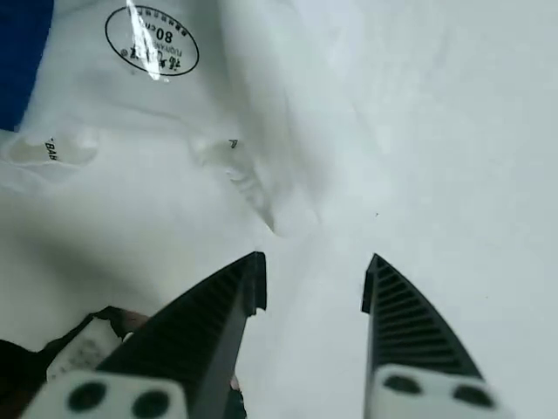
Q: How far away does the spot at (138, 366) sit from the point where this was shot? Reply in plain English.
A: Its depth is about 8.1 centimetres.
Q: Who's closer to the camera, the spot at (179, 171) or the spot at (78, 277)? Reply in plain English.
A: The nearer one is the spot at (179, 171).
Q: Distance between the spot at (462, 316) and the spot at (78, 277) please
Reply in plain English.
A: They're about 22.5 centimetres apart.
